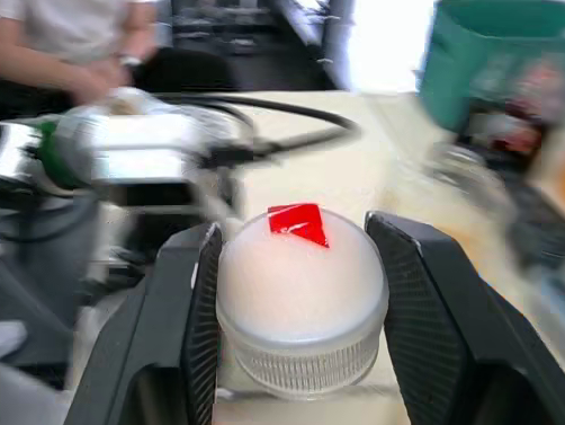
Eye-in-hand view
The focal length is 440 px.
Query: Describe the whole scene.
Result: A dark two-fingered gripper holds a whitish, ridged plastic item with a bit of red on it above a pale tabletop. Blurred behind it are a piece of robotic-looking equipment with a black cable, a green container and assorted clutter. A person in a light top sits in the background at the upper left.
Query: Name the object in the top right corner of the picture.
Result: It is a green plastic container that looks like a bin.
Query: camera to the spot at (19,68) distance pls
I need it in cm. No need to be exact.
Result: 93 centimeters
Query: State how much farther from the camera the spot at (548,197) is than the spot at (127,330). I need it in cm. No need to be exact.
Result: 51 centimeters
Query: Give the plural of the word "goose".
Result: Geese
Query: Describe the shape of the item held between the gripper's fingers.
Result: It is round and cylindrical, with a smooth, slightly domed face and a ridged rim.
